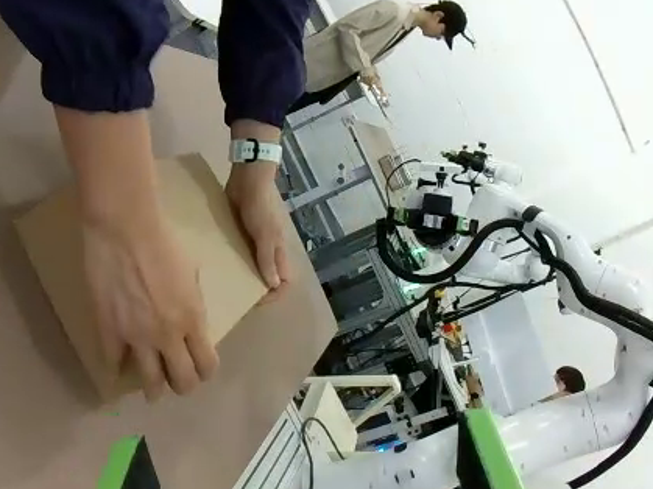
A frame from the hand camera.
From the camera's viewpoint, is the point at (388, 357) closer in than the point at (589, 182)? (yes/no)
yes

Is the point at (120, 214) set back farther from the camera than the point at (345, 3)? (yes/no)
no

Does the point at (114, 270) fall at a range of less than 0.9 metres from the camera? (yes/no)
yes

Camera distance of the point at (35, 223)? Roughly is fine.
approximately 0.43 metres

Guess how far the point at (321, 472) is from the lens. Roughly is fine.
approximately 1.00 metres

